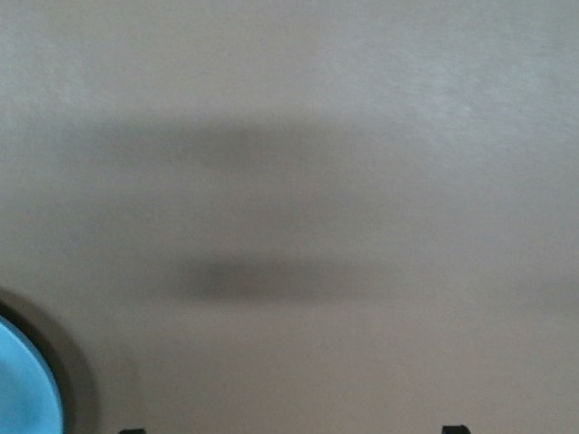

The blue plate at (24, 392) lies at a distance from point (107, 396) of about 0.07 metres.
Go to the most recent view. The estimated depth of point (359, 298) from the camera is 0.36 metres.
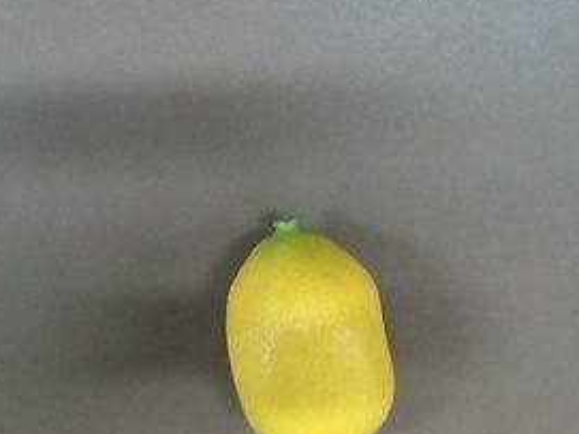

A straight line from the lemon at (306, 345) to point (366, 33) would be 0.12 metres long.
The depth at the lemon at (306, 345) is 0.29 metres.
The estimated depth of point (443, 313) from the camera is 0.34 metres.
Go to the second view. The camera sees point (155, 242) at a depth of 0.34 metres.
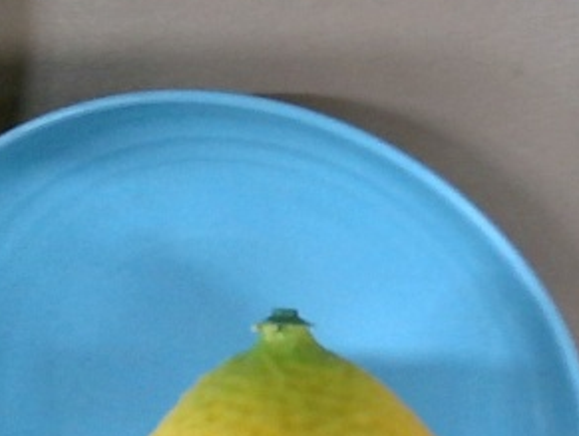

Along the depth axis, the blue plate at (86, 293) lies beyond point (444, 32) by 0.03 metres.
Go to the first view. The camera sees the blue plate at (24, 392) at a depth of 0.41 metres.
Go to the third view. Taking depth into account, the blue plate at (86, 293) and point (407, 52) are 0.11 metres apart.
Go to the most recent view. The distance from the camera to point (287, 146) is 0.19 metres.
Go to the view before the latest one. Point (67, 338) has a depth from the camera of 0.36 metres.
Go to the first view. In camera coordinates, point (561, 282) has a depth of 0.34 metres.
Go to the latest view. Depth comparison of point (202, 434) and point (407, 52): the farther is point (407, 52).
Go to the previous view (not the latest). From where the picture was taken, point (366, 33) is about 0.32 metres away.
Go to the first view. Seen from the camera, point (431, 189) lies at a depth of 0.34 metres.
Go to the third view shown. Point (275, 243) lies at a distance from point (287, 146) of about 0.03 metres.
